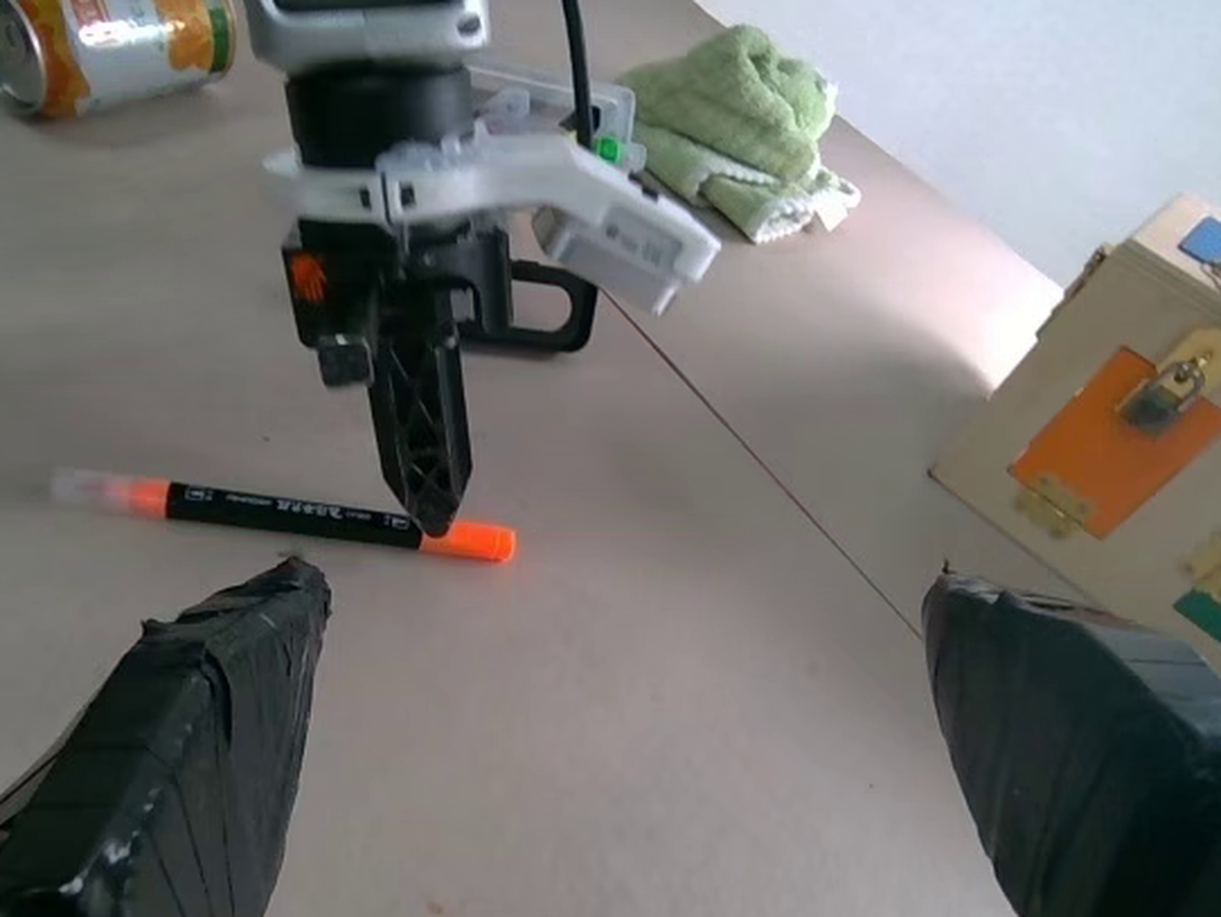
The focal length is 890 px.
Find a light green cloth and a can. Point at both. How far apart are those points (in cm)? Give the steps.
Light green cloth: pixel (735, 113), depth ≈ 48.9 cm
Can: pixel (64, 52), depth ≈ 34.8 cm
Offset in the image plane ≈ 30.2 cm
Depth offset = 48.9 - 34.8 = 14.1 cm
Distance = sqrt(offset in the image plane^2 + depth offset^2) = sqrt(30.2^2 + 14.1^2) = 33.3 cm
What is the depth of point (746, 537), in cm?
32.8
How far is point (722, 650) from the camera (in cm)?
28.6
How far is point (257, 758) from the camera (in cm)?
7.7
